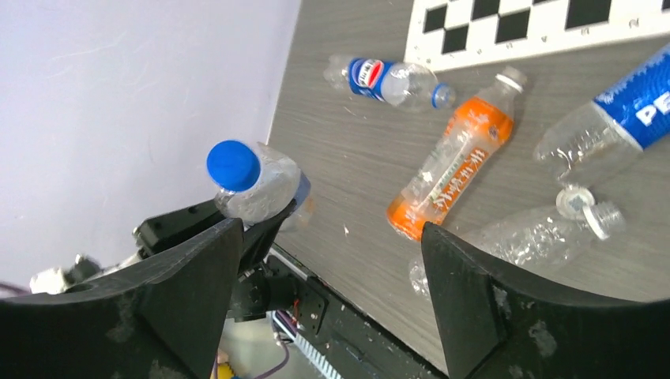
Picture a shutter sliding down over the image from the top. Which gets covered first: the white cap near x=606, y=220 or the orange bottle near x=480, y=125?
The orange bottle.
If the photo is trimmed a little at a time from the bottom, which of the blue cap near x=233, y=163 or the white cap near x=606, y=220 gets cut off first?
The white cap.
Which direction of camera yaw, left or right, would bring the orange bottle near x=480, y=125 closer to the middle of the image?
Right.
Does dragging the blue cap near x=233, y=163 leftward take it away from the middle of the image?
Yes.
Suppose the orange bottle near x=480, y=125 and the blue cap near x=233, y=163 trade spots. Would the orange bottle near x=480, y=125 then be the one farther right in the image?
No.
